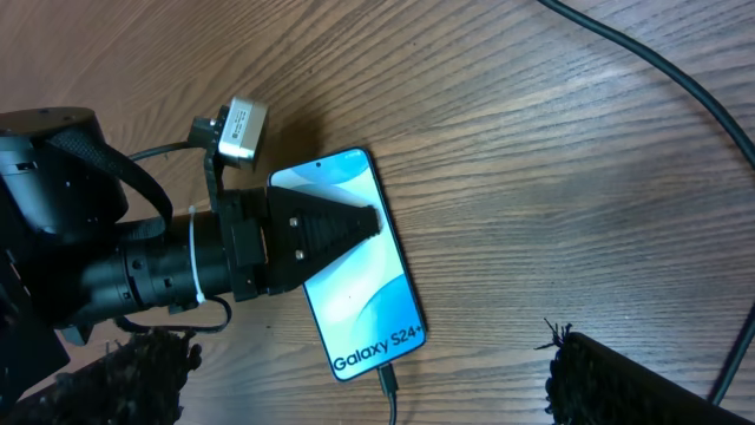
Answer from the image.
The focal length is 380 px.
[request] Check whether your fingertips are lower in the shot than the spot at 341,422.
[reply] No
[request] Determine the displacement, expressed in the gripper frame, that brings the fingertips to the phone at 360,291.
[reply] 1.1 centimeters to the left, 9.9 centimeters down, 15.9 centimeters forward
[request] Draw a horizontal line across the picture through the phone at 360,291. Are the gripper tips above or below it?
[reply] Below
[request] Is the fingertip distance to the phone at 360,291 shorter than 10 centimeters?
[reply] No
